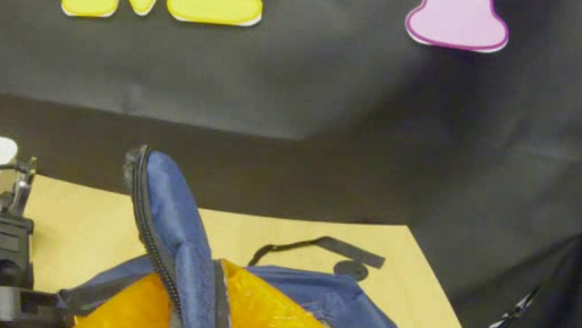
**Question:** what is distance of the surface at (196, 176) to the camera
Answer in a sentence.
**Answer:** Seen from the camera, the surface at (196, 176) lies at a depth of 24.3 in.

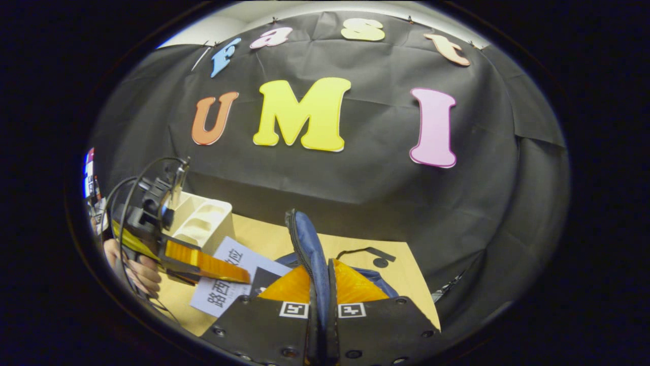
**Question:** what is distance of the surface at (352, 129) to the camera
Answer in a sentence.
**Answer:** Seen from the camera, the surface at (352, 129) lies at a depth of 19.5 in.

